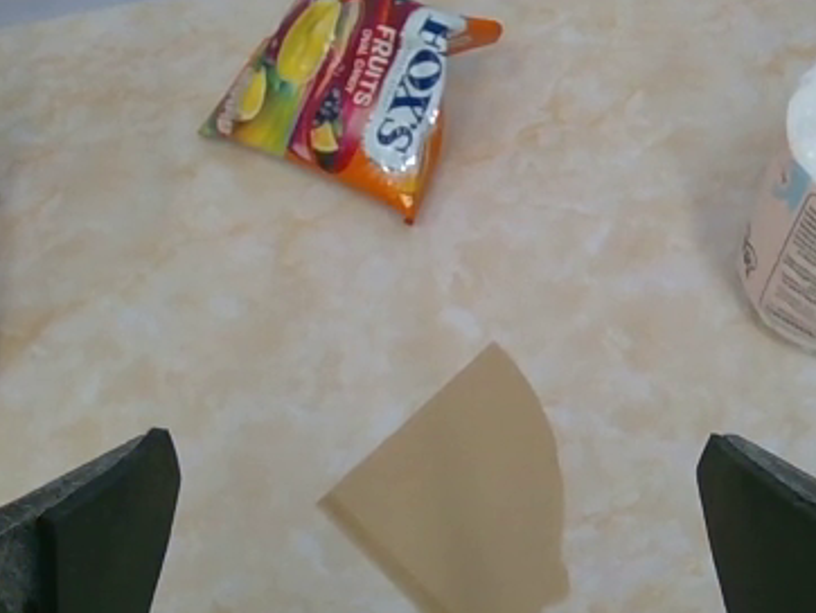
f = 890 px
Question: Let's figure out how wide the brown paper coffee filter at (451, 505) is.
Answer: 11 cm

